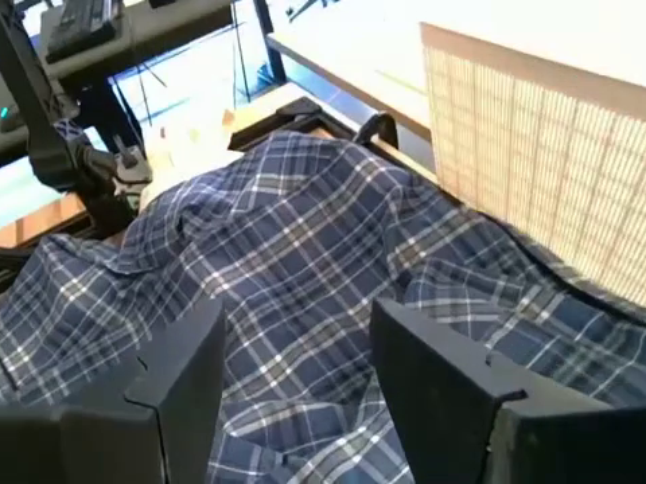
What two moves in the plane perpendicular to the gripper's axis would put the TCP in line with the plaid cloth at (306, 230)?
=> Right by 0.038 meters, then down by 0.096 meters
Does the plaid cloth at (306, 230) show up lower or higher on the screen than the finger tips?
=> Higher
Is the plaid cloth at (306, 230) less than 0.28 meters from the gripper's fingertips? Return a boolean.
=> False
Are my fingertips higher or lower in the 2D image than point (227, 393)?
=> Higher
